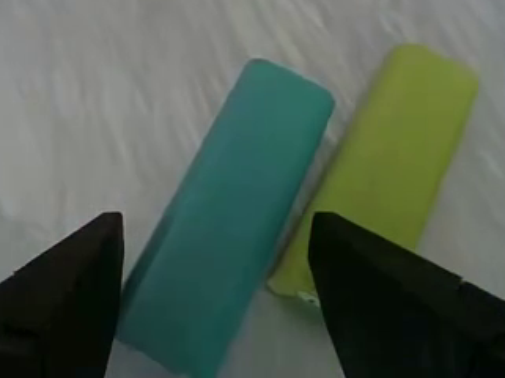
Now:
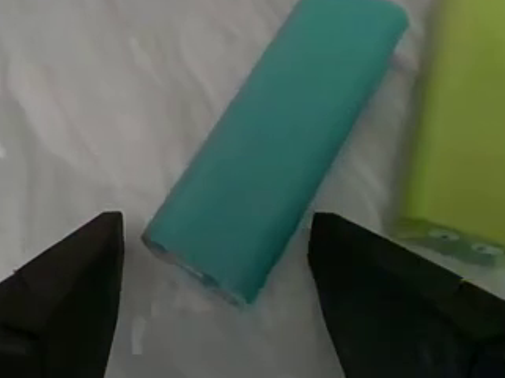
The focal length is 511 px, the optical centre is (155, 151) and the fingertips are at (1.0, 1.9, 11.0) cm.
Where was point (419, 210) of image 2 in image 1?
[290, 280]
